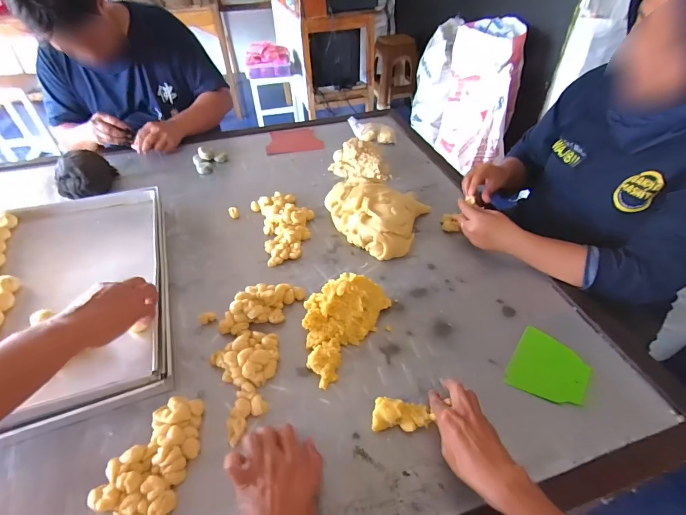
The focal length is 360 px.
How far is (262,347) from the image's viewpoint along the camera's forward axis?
591mm

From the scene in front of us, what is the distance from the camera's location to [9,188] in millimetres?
1139

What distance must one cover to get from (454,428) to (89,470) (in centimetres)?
47.8

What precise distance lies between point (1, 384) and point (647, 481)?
1586mm

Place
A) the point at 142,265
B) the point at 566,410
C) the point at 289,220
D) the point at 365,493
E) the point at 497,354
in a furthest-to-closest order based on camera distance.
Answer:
the point at 289,220
the point at 142,265
the point at 497,354
the point at 566,410
the point at 365,493

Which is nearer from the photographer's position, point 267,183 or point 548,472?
point 548,472

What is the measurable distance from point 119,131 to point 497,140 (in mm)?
1688

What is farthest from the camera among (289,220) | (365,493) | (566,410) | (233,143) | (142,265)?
(233,143)

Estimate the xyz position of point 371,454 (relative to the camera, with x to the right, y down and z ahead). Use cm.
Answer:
(3.9, 26.5, 48.1)

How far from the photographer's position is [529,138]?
0.923m

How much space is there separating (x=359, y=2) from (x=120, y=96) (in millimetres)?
1584

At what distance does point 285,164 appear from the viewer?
1058 millimetres

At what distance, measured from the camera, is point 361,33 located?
225.3cm

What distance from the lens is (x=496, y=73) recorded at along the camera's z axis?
1.848 m

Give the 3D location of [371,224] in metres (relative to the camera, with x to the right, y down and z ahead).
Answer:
(0.060, -0.067, 0.745)

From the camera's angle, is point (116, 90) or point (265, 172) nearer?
point (265, 172)

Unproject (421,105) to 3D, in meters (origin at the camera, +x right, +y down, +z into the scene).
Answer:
(0.534, -1.026, 2.430)

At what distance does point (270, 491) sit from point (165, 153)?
0.989 metres

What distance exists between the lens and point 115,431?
52.4cm

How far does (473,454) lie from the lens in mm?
398

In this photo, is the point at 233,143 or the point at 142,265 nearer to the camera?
the point at 142,265

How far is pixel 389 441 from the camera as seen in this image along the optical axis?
0.492 metres

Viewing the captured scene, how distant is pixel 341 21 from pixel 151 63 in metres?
1.440
